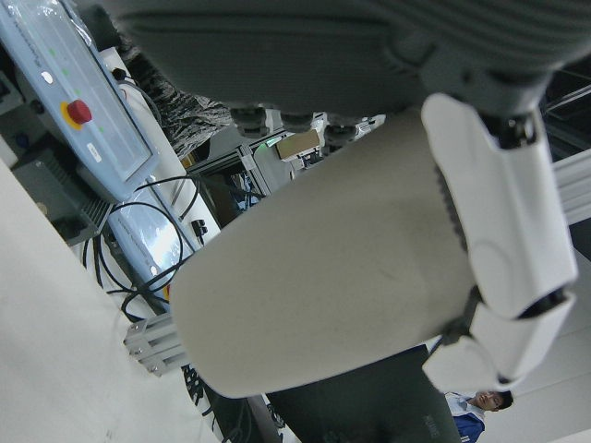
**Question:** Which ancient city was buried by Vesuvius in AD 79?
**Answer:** Pompeii

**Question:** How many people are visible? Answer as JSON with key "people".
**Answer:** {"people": 1}

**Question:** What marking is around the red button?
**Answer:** There is a yellow ring around it.

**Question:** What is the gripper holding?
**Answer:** It is holding a smooth, beige, rounded object that looks like a cup.

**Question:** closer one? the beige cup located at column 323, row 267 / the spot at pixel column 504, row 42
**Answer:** spot at pixel column 504, row 42

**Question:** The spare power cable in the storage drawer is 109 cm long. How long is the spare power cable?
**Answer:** 109 cm

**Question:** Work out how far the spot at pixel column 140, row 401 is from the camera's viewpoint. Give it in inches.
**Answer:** 18.9

